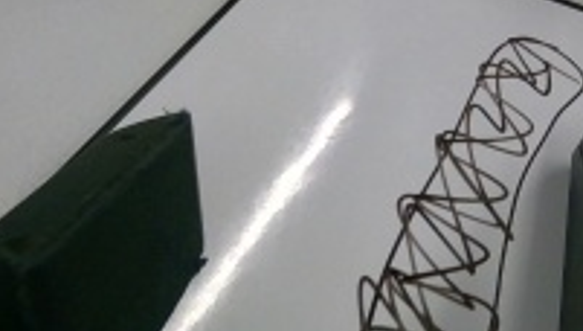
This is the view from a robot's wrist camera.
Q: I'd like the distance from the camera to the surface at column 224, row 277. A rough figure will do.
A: About 182 mm from the camera.
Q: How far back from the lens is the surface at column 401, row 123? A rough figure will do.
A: 209 mm, roughly.
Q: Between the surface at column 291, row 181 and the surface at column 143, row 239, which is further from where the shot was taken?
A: The surface at column 291, row 181 is the more distant one.
